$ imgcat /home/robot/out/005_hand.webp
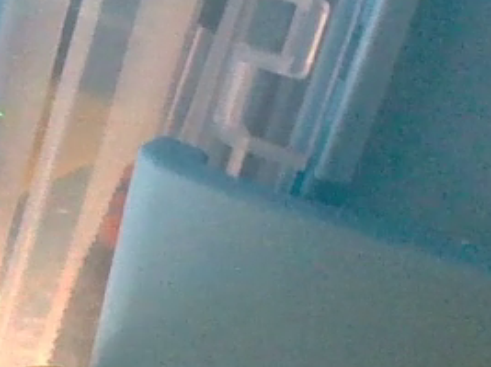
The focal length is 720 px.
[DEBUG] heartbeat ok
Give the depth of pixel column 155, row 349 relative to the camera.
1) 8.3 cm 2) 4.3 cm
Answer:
1
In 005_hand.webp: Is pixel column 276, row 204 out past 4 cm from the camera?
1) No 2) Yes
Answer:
2
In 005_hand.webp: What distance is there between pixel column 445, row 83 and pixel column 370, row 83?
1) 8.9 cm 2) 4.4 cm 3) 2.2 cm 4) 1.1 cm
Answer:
4
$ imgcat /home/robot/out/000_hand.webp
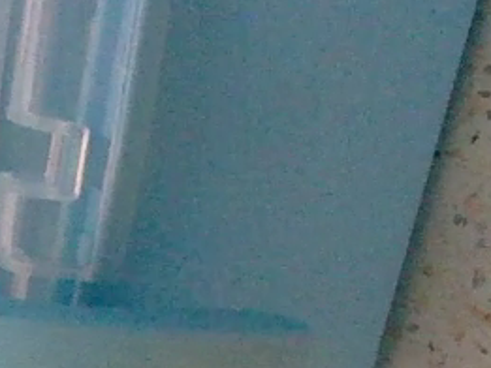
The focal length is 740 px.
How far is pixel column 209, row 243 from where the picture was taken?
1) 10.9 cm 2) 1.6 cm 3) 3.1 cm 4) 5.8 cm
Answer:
1
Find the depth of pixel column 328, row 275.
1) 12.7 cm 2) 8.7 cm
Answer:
1
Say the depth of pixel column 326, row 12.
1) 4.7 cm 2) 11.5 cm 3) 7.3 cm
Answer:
2
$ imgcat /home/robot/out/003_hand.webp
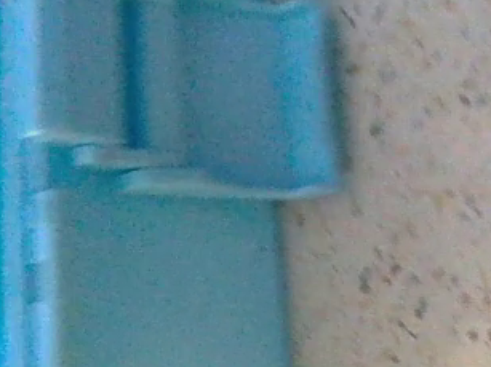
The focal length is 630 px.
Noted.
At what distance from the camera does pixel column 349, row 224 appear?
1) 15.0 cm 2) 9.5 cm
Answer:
1
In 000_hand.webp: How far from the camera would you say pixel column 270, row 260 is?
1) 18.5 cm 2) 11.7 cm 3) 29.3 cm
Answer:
2
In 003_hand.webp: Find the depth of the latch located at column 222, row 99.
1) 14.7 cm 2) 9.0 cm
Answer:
1
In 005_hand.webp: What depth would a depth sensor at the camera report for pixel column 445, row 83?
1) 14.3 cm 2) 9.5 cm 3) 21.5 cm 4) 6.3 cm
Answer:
2
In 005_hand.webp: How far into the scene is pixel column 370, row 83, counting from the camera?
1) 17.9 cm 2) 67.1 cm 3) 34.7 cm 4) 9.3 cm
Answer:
4
